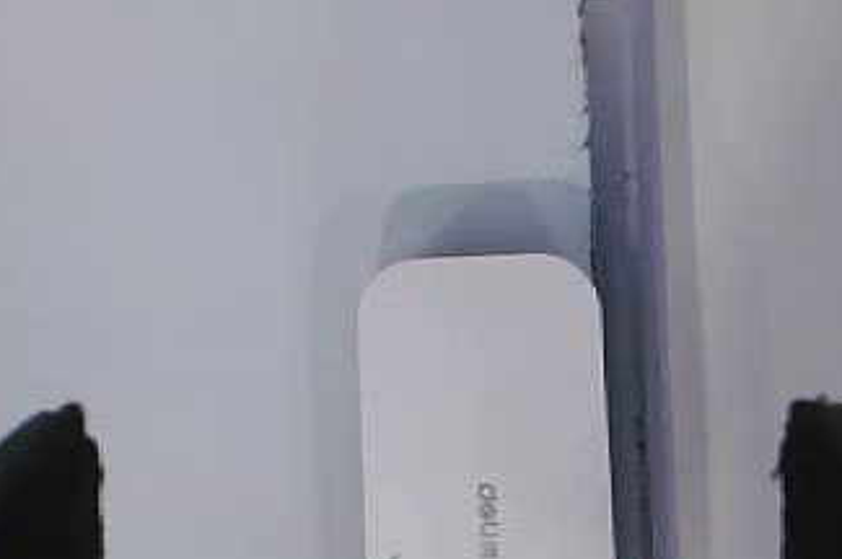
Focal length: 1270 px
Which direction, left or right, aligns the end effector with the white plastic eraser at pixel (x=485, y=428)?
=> right
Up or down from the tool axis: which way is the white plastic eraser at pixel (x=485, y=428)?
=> down
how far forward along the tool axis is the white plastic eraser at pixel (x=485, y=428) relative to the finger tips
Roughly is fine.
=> approx. 18 cm
